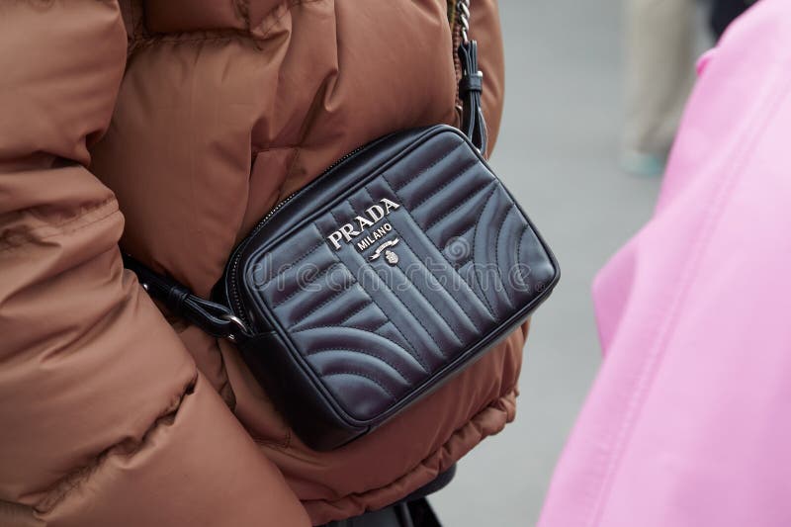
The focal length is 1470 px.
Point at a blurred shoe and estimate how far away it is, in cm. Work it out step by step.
Location: (643, 163)
Endpoints: (621, 161), (663, 166)
Apparent size = √((663 - 621)² + (166 - 161)²) = 42 px
Actual size ≈ 13.0 cm
Depth = focal length × actual size / apparent size = 1470 × 13.0 / 42 = 455.0 cm
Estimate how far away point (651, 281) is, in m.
1.328
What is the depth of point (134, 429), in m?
1.860
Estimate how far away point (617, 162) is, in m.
4.496
